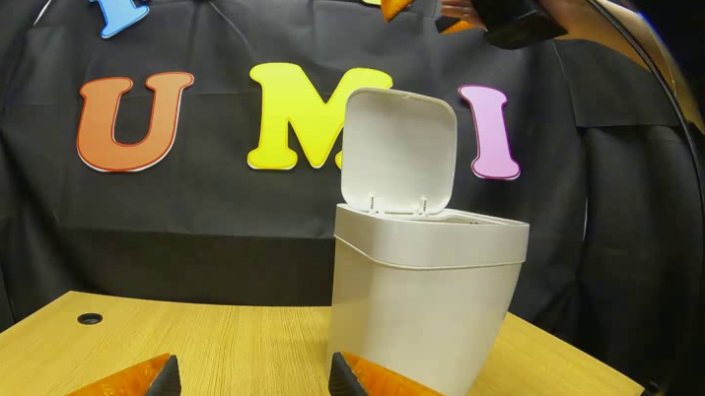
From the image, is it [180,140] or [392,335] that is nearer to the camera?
[392,335]

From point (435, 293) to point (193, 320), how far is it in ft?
1.533

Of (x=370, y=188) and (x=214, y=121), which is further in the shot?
(x=214, y=121)

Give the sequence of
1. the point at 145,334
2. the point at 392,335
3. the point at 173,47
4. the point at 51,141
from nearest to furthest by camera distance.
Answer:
the point at 392,335, the point at 145,334, the point at 51,141, the point at 173,47

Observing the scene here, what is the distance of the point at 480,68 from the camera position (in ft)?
2.782

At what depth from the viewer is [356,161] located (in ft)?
1.424

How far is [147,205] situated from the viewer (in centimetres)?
56.6

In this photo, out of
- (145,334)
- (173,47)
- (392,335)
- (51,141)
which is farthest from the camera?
(173,47)

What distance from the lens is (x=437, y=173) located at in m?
0.465

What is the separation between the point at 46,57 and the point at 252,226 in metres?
0.775

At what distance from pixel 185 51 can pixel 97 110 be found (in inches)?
10.51

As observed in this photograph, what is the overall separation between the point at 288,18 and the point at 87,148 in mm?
621

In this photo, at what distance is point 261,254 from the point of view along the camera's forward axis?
64.2cm

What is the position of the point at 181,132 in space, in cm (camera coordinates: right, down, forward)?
(-35.9, -17.4, 60.2)

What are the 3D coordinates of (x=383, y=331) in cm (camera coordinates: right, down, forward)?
(3.4, 13.6, 26.6)

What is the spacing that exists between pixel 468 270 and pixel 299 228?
1.528ft

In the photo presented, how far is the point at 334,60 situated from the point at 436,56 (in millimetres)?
341

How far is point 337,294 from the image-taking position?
0.376 m

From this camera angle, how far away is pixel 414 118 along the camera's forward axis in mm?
446

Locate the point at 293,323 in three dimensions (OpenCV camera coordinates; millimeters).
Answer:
(-104, 274, 554)

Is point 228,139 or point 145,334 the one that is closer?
point 145,334

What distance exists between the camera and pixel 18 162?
1.384ft

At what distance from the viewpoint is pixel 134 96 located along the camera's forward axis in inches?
22.19
